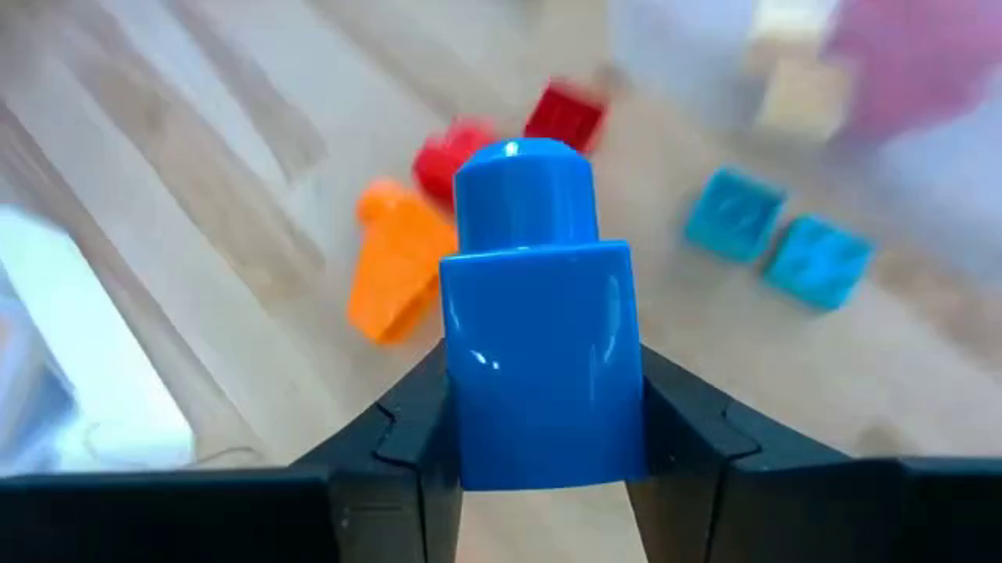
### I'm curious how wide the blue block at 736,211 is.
Approx. 3.2 centimeters

